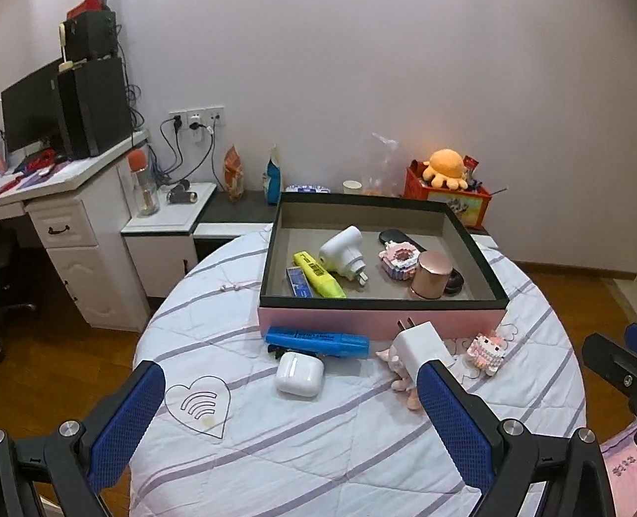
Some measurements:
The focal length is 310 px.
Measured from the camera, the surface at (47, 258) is 1487 millimetres away.
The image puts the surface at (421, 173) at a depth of 1174 millimetres.
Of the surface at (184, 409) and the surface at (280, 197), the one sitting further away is the surface at (280, 197).
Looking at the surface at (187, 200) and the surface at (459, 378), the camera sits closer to the surface at (459, 378).
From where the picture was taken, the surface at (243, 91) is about 1067 millimetres away.
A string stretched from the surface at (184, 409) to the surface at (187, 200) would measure 1041 millimetres.
